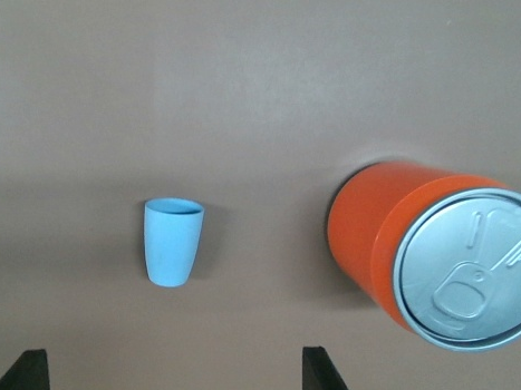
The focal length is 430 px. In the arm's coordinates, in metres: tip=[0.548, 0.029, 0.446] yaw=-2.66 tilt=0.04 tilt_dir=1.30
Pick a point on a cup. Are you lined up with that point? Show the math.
Cup: at (173, 218)
Spot straight below the gripper: (203, 193)
Offset right in the picture ~ -0.037 m
Offset up in the picture ~ -0.023 m
Picture right, in the arm's axes = (cos(yaw), sin(yaw)) = (cos(-2.66), sin(-2.66)) = (-0.886, -0.463)
Picture up, in the arm's axes = (-sin(yaw), cos(yaw)) = (0.463, -0.886)
Move = offset right * picture right + offset up * picture up = -0.037 * (-0.886, -0.463) + (-0.023) * (0.463, -0.886) = (0.022, 0.038) m
New position = tip + move = (0.548, 0.029) + (0.022, 0.038) = (0.570, 0.067) m
Distance to move = sqrt(0.022**2 + 0.038**2) = 0.044 m
Lined up (within 0.02 m)? 0.044 >= 0.02, so no
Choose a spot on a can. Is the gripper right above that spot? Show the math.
Can: at (451, 251)
Spot straight below the gripper: (203, 193)
Offset right in the picture ~ 0.239 m
Offset up in the picture ~ -0.029 m
Picture right, in the arm's axes = (cos(yaw), sin(yaw)) = (cos(-2.66), sin(-2.66)) = (-0.886, -0.463)
Picture up, in the arm's axes = (-sin(yaw), cos(yaw)) = (0.463, -0.886)
Move = offset right * picture right + offset up * picture up = 0.239 * (-0.886, -0.463) + (-0.029) * (0.463, -0.886) = (-0.225, -0.085) m
New position = tip + move = (0.548, 0.029) + (-0.225, -0.085) = (0.323, -0.056) m
Distance to move = sqrt((-0.225)**2 + (-0.085)**2) = 0.241 m
Lined up (within 0.02 m)? 0.241 >= 0.02, so no
